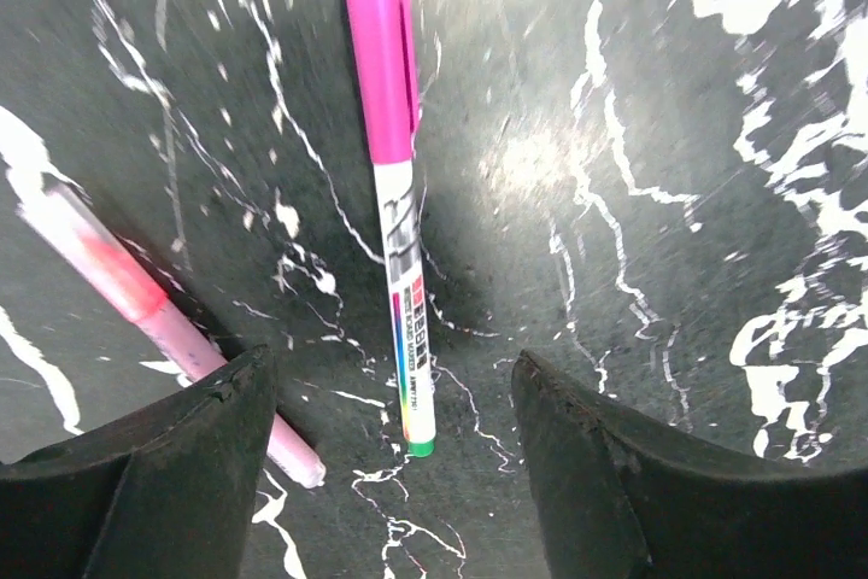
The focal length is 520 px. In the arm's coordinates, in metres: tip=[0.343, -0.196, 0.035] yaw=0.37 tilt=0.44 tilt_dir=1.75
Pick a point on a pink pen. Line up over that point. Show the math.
Pink pen: at (57, 214)
Going straight down, the gripper lands at: (389, 333)
Offset right in the picture: about -0.084 m
Offset up in the picture: about 0.042 m
Picture right, in the arm's axes = (cos(yaw), sin(yaw)) = (cos(0.37), sin(0.37)) = (0.932, 0.362)
Picture up, in the arm's axes = (-sin(yaw), cos(yaw)) = (-0.362, 0.932)
Move = offset right * picture right + offset up * picture up = -0.084 * (0.932, 0.362) + 0.042 * (-0.362, 0.932) = (-0.093, 0.009) m
Goal = tip + move = (0.343, -0.196) + (-0.093, 0.009) = (0.250, -0.187) m
Length of the move = sqrt((-0.093)^2 + 0.009^2) = 0.093 m
Already lined up (within 0.02 m)? 0.093 >= 0.02, so no
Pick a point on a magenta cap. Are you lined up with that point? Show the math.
Magenta cap: at (382, 42)
Going straight down, the gripper lands at: (389, 333)
Offset right in the picture: about -0.002 m
Offset up in the picture: about 0.081 m
Picture right, in the arm's axes = (cos(yaw), sin(yaw)) = (cos(0.37), sin(0.37)) = (0.932, 0.362)
Picture up, in the arm's axes = (-sin(yaw), cos(yaw)) = (-0.362, 0.932)
Move = offset right * picture right + offset up * picture up = -0.002 * (0.932, 0.362) + 0.081 * (-0.362, 0.932) = (-0.031, 0.075) m
Goal = tip + move = (0.343, -0.196) + (-0.031, 0.075) = (0.312, -0.121) m
Length of the move = sqrt((-0.031)^2 + 0.075^2) = 0.081 m
Lined up (within 0.02 m)? 0.081 >= 0.02, so no
